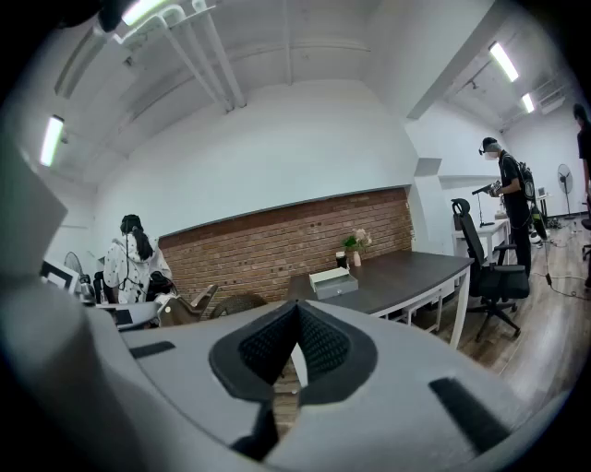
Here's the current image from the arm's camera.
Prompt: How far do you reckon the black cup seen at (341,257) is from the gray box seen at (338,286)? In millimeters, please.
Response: ~461 millimetres

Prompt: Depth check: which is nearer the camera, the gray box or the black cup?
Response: the gray box

